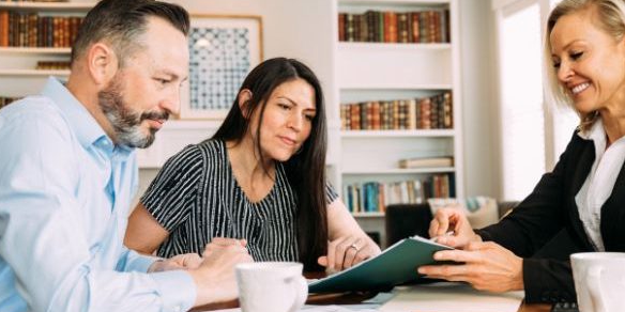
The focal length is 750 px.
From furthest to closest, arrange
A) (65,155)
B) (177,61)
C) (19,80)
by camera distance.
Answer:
1. (19,80)
2. (177,61)
3. (65,155)

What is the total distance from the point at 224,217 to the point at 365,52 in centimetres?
405

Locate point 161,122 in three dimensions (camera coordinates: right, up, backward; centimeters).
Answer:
(-29, 7, -146)

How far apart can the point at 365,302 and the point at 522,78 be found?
4430 mm

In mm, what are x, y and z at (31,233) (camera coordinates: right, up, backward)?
(-388, -107, -1039)

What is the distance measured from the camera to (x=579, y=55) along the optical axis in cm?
163

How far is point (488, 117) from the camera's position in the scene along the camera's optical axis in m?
5.93

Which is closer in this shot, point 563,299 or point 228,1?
point 563,299

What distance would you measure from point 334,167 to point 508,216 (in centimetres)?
360

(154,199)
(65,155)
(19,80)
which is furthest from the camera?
(19,80)

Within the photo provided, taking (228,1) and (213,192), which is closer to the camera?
(213,192)

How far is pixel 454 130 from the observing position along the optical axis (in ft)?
18.7

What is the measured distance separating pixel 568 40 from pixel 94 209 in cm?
106

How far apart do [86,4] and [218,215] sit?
3.76 metres

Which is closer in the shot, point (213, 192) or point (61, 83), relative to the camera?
point (61, 83)

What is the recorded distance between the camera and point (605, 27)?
63.0 inches

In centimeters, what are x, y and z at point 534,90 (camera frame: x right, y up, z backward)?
(155, 46, -519)

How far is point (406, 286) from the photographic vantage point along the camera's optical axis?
1.40m

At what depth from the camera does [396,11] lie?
5.90m

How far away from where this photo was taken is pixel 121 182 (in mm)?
1469

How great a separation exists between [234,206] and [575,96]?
0.90 m

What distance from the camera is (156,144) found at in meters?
5.14

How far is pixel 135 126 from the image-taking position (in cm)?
141
